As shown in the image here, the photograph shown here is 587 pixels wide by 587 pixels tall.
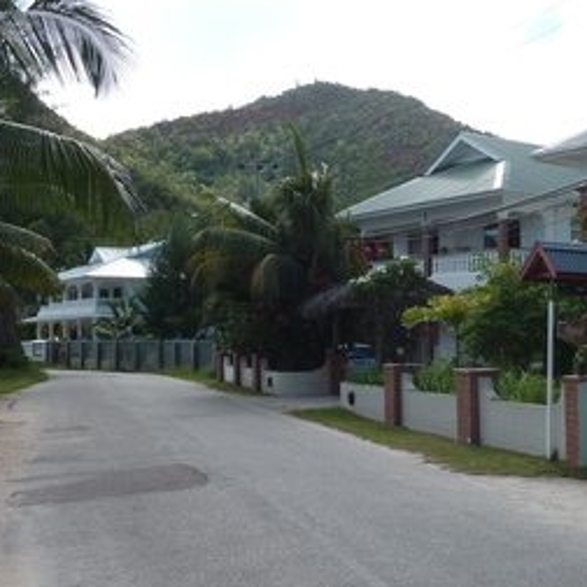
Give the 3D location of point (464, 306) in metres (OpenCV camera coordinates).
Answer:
(2.83, 0.21, 17.40)

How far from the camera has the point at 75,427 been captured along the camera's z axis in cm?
1978

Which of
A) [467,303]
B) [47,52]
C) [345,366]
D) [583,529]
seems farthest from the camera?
[345,366]

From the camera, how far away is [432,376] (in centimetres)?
1767

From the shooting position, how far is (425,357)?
2842cm

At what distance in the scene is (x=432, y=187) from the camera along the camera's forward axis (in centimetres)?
3113

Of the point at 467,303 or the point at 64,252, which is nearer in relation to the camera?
the point at 467,303

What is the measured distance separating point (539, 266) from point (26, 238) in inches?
796

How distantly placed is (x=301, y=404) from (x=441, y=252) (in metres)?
8.49

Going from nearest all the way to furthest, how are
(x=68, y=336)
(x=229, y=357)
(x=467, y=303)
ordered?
(x=467, y=303) → (x=229, y=357) → (x=68, y=336)

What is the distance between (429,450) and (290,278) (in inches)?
504

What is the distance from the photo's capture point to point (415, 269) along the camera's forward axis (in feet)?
76.7

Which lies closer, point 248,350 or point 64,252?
point 248,350

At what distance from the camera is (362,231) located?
33.1 metres

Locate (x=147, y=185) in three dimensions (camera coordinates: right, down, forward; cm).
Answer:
(-969, -732, 7387)

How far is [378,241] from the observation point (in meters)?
32.2

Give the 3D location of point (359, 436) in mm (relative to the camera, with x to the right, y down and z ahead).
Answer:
(1073, 2305, 17088)

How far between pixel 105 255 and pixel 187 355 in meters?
23.8

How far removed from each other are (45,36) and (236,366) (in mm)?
19133

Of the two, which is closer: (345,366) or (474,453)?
(474,453)

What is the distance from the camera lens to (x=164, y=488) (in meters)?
12.0

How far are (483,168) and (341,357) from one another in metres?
7.67

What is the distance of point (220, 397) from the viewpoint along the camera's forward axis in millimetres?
27190
